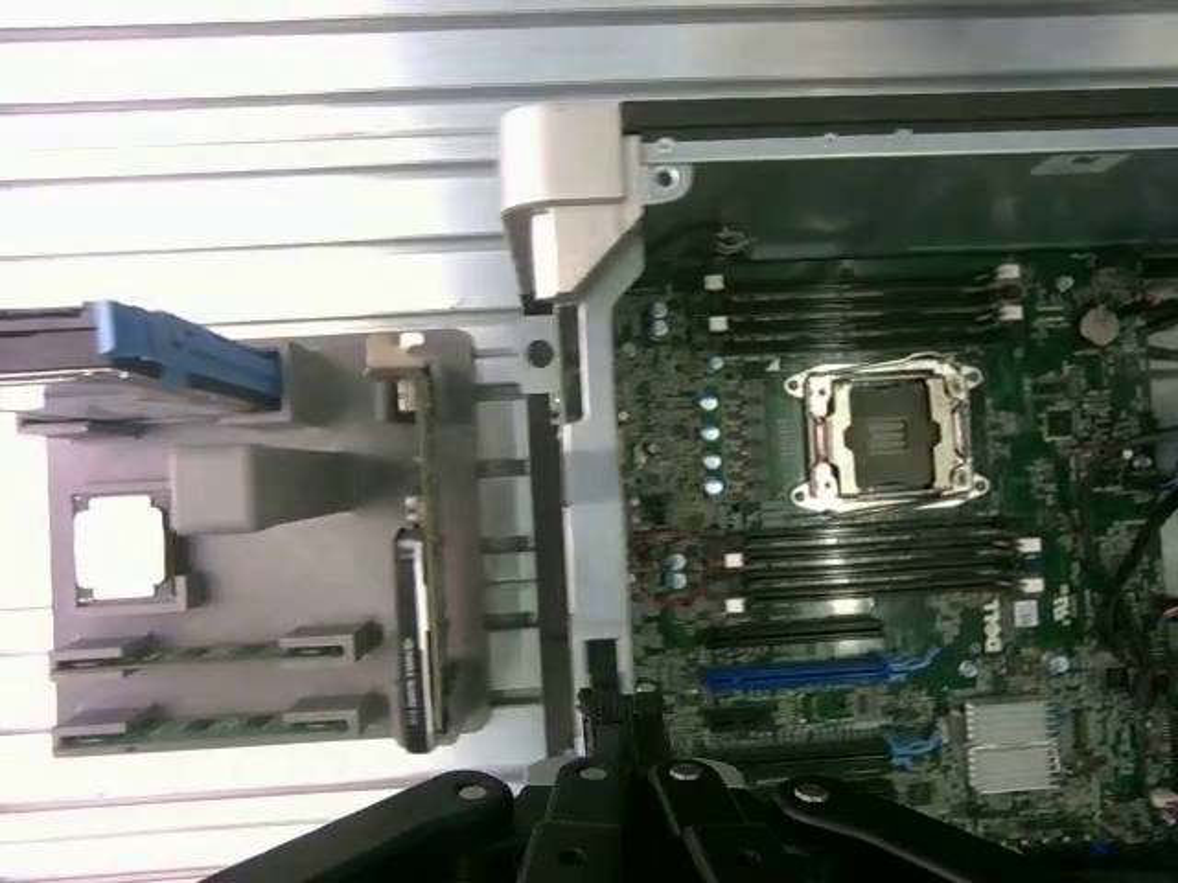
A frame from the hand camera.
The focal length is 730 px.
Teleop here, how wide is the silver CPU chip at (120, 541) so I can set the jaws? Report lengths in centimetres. 4.5
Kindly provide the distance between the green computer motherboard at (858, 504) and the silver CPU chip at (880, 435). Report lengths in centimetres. 3.7
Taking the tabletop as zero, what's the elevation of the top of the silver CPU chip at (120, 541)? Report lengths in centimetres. 1.6
